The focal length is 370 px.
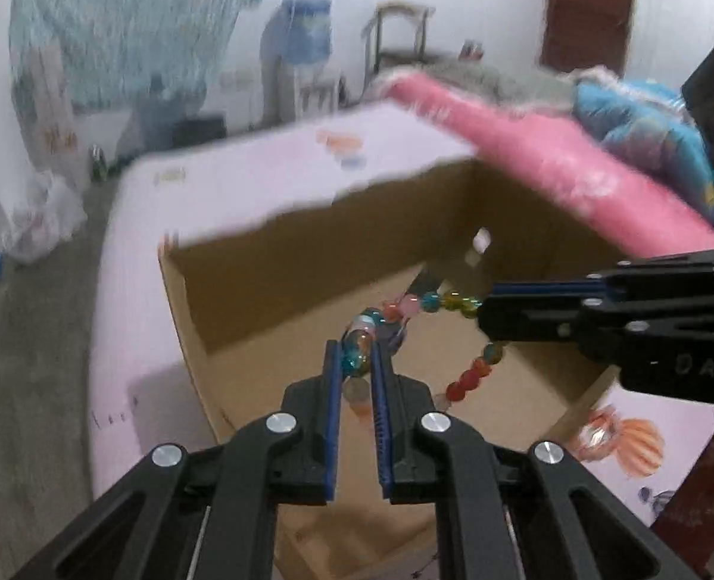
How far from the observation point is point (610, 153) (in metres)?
0.585

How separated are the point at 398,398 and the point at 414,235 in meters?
0.265

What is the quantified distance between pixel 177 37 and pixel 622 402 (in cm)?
201.1

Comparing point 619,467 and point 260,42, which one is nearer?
point 619,467

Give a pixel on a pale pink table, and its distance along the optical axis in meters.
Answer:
(136, 281), 0.345 meters

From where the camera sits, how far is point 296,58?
5.029 ft

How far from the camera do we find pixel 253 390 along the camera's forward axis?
26.8cm

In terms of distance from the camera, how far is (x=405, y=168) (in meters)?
0.519

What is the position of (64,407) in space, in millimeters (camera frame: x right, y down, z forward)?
(-735, 313, 676)

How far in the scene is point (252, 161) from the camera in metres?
0.544

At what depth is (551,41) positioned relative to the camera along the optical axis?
2.138m

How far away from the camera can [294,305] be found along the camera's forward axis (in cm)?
30.8

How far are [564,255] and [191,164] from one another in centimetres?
55.2

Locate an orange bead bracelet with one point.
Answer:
(470, 380)

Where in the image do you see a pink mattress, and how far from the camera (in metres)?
[559, 162], 0.490 metres

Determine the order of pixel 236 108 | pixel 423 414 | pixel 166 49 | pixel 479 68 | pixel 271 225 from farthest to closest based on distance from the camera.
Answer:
pixel 236 108 → pixel 166 49 → pixel 479 68 → pixel 271 225 → pixel 423 414

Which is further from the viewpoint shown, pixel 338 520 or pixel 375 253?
pixel 375 253

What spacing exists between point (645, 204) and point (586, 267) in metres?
0.330

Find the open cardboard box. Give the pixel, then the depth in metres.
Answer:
(255, 276), 0.264 metres

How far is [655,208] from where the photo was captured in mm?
430

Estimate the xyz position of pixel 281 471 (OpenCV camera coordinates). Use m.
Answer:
(-0.015, 0.037, 0.067)
